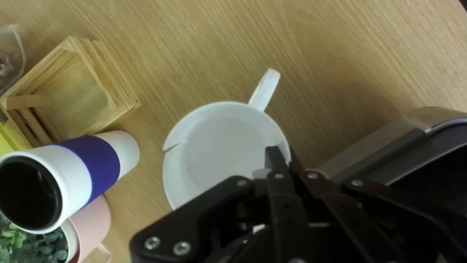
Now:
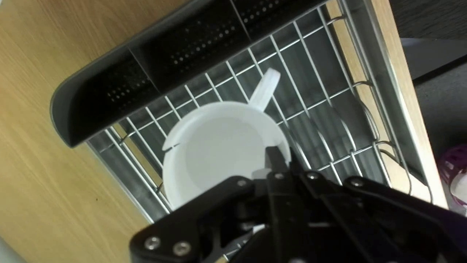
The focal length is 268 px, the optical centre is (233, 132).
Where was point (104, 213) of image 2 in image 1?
out of view
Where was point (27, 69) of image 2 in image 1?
[154, 213]
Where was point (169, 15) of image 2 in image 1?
hidden
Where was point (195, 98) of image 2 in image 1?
hidden
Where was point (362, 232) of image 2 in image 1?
on the gripper
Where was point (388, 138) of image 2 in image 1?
out of view
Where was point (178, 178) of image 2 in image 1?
moved
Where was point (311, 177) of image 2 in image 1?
on the gripper
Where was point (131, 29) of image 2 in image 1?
hidden
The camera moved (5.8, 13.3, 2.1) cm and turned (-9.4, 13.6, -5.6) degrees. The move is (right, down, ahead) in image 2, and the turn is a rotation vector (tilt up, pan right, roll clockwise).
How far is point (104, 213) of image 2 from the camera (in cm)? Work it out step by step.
Match in image 1: out of view, so can't triangulate
Depth by eye ≈ 47.6 cm
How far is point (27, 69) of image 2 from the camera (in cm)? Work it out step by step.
Match in image 1: (154, 213)
Lens distortion: small
Without the rotation = (154, 213) rotated by (9.4, -13.6, 5.6) degrees = (76, 161)
Parallax in y = 161 - 69 = 92 px
Pixels from centre = 161 - 132 = 29 px
Depth = (focal length · move down - pixels from centre · move ahead) / parallax = (268 · 13.3 - 29 · 2.1) / 92 = (3564.4 - 60.9) / 92 = 3503.5 / 92 = 38.1 cm
